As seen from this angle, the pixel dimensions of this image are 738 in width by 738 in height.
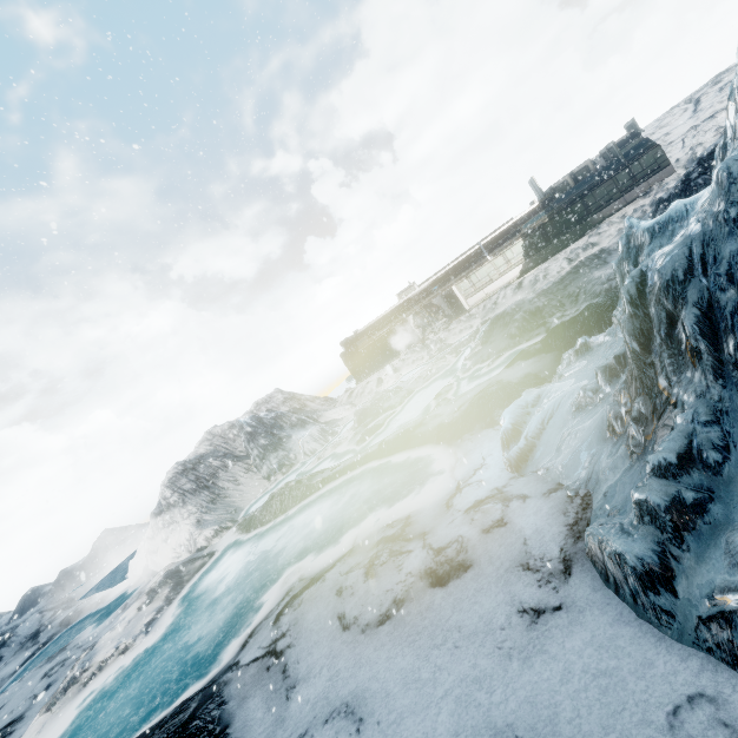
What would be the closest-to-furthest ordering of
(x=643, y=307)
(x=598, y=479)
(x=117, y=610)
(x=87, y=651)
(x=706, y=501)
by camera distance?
(x=706, y=501), (x=643, y=307), (x=598, y=479), (x=87, y=651), (x=117, y=610)

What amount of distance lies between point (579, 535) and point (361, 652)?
170 inches

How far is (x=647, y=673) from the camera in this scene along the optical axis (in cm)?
397

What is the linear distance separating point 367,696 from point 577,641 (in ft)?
11.0

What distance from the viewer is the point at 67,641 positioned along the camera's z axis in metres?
24.3

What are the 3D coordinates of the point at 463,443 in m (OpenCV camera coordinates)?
(3.10, 2.46, 12.30)

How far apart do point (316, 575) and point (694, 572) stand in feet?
29.7

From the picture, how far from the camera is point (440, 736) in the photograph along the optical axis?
4.70 m

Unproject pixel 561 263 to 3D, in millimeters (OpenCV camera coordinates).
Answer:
(14501, -7903, 28478)

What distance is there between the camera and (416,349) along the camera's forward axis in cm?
3484

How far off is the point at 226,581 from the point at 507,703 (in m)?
14.4

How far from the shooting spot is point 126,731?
1031 centimetres

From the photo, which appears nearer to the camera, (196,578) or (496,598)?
(496,598)

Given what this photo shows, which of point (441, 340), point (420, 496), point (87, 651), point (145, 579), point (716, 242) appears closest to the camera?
point (716, 242)

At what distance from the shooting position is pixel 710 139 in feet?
103

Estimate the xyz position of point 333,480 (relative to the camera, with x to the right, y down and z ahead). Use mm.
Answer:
(-1721, 5360, 18034)

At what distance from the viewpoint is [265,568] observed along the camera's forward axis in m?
14.4

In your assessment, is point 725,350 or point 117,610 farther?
point 117,610

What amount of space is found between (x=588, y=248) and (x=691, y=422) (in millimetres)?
28302

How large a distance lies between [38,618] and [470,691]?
46765 millimetres

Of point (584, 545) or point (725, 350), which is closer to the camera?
point (725, 350)

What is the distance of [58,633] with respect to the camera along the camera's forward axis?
88.3 feet

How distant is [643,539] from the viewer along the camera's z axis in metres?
4.38
